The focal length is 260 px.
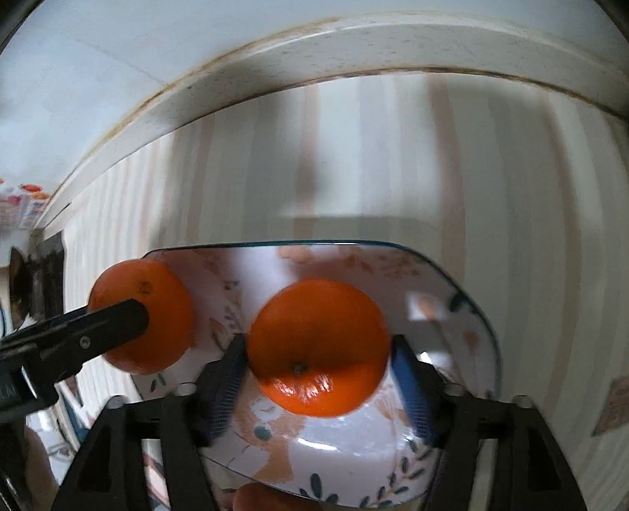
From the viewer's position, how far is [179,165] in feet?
0.643

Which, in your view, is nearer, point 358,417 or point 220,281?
point 358,417

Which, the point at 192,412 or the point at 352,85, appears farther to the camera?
the point at 352,85

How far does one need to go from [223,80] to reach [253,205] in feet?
0.335

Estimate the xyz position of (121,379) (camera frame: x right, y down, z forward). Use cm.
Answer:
(-24.3, 14.9, 22.7)

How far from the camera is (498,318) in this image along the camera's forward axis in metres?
0.104

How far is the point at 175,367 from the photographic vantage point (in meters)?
0.172

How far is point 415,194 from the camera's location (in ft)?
0.413

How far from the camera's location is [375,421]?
114 millimetres

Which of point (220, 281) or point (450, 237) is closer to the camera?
point (450, 237)

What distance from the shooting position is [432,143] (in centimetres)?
12.3

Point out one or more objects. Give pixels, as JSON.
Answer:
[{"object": "plate", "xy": [362, 480]}]

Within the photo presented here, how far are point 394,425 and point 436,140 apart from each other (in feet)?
0.513

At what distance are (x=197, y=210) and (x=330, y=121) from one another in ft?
0.378

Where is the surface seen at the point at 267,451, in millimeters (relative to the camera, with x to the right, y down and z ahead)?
(-32, 128, 131)

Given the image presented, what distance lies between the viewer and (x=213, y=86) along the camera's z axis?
0.156 m

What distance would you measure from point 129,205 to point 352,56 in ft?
0.845

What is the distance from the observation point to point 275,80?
0.155 metres
